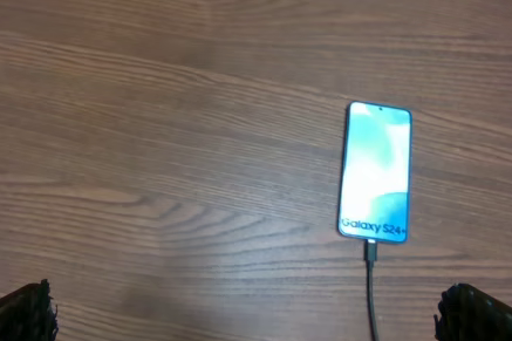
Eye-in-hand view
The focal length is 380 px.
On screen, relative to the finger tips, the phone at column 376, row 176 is higher.
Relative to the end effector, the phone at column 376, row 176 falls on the right.
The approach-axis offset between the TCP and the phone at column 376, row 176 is 0.311 meters.
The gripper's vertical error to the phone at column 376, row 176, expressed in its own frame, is 0.121 meters down.
